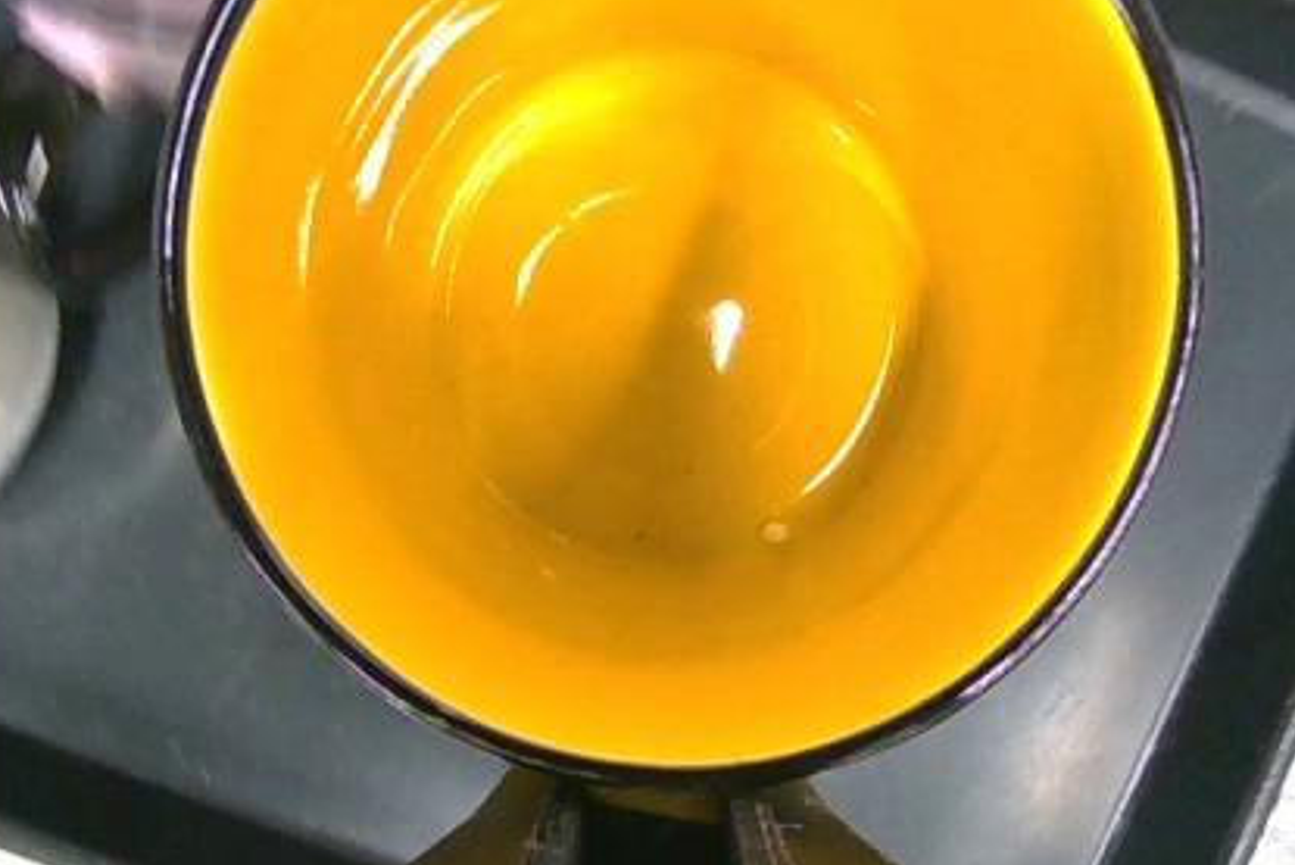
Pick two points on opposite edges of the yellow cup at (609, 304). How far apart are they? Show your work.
Physical size ≈ 8.5 cm
Opposite edges: (166, 304), (1193, 304)
Apparent size = 1193 − 166 = 1027 px
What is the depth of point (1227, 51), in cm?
23.9
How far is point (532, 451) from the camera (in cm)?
13.8
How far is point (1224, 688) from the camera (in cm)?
24.8
